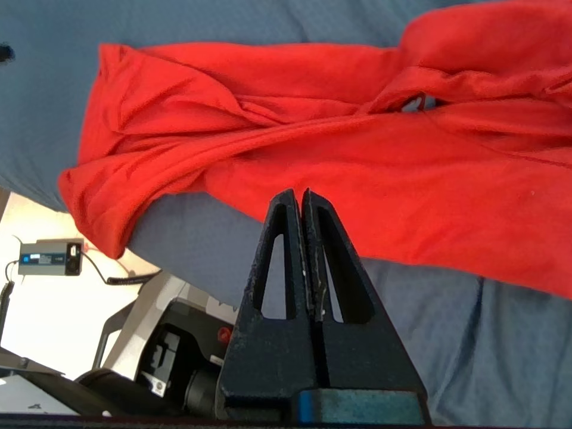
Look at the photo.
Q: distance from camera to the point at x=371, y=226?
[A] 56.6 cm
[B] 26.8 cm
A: B
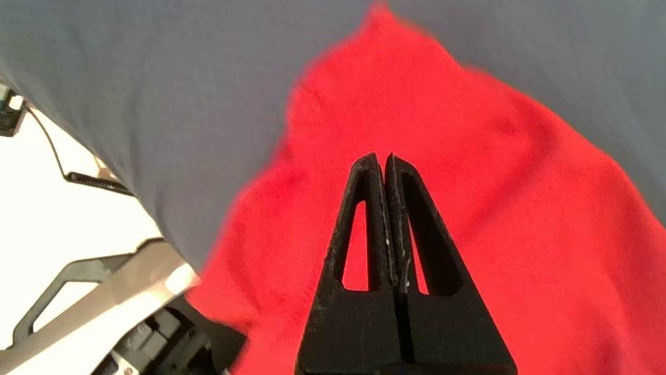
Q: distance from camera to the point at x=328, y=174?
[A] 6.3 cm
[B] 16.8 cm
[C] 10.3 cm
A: B
